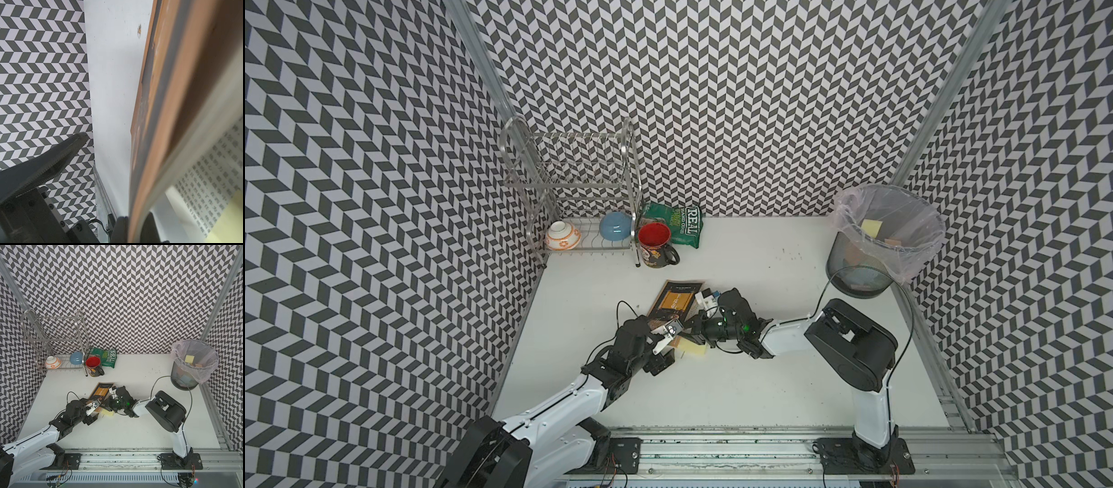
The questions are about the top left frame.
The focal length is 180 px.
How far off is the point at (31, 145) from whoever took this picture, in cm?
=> Approx. 51.5 centimetres
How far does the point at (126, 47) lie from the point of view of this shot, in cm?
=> Approx. 23.8 centimetres
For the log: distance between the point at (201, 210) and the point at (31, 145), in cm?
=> Approx. 50.3 centimetres
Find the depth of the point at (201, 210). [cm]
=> Approx. 13.1 centimetres
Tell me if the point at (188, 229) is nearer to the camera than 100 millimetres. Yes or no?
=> No
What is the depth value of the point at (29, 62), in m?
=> Approx. 0.449 metres
